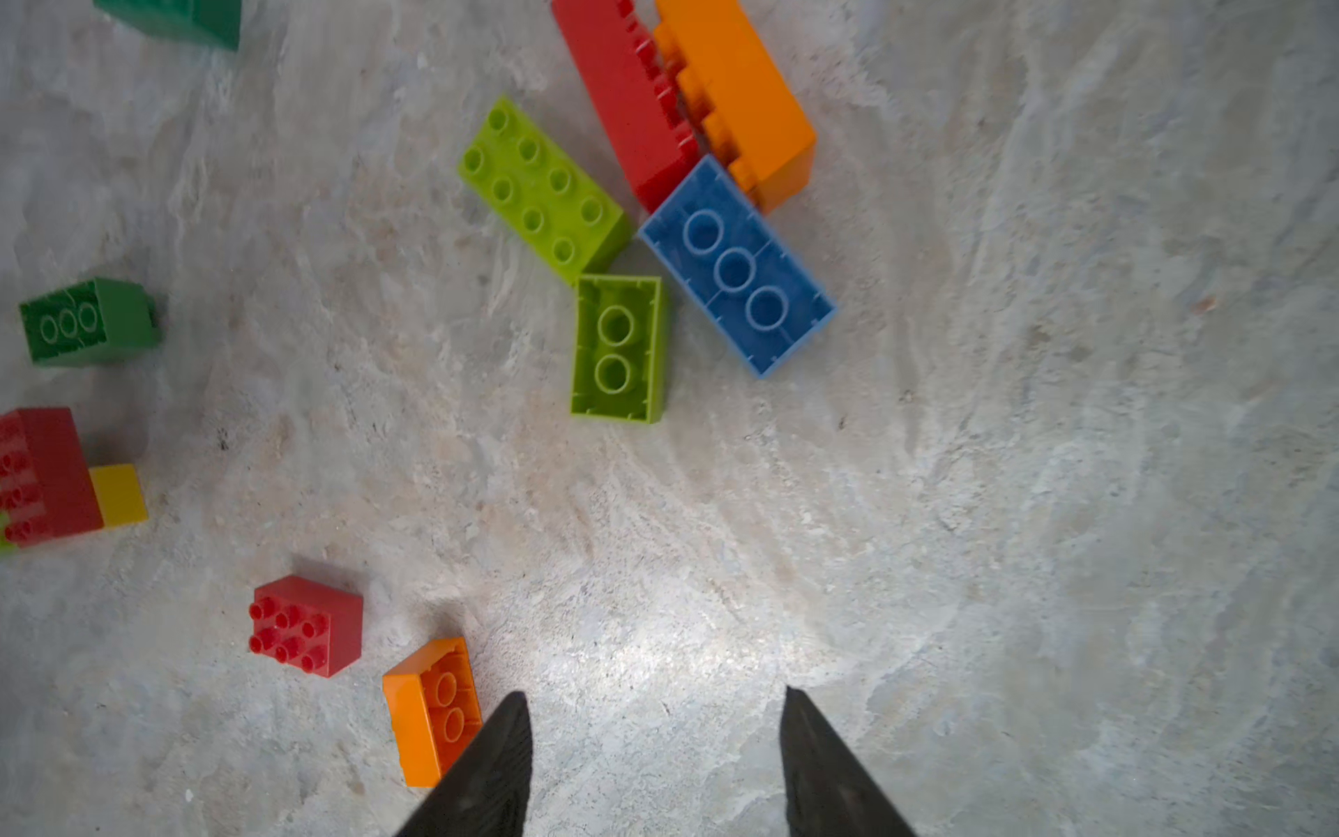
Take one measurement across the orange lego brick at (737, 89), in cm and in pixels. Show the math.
True span ≈ 3.0 cm
Opposite edges: (691, 118), (776, 67)
Span in the image = √((776 - 691)² + (118 - 67)²) = 99 px
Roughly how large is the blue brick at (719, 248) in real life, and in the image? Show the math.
True span ≈ 6.4 cm
Opposite edges: (673, 193), (801, 344)
Span in the image = √((801 - 673)² + (344 - 193)²) = 198 px
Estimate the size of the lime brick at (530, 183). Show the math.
True span ≈ 6.8 cm
Opposite edges: (478, 133), (611, 261)
Span in the image = √((611 - 478)² + (261 - 133)²) = 185 px
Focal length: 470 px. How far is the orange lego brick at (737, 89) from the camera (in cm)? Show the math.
Depth = focal length × true span / span in the image = 470 × 3.0 / 99 = 14.2 cm
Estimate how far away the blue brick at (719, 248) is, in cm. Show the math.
Depth = focal length × true span / span in the image = 470 × 6.4 / 198 = 15.2 cm
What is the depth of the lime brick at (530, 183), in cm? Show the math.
Depth = focal length × true span / span in the image = 470 × 6.8 / 185 = 17.3 cm
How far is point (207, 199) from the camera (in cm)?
24.5
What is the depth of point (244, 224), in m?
0.240
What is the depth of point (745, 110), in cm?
14.1
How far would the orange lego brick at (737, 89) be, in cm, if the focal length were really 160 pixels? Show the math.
Depth = focal length × true span / span in the image = 160 × 3.0 / 99 = 4.8 cm
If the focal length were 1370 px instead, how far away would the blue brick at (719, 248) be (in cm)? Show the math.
Depth = focal length × true span / span in the image = 1370 × 6.4 / 198 = 44.3 cm
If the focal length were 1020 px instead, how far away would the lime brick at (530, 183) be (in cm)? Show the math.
Depth = focal length × true span / span in the image = 1020 × 6.8 / 185 = 37.5 cm
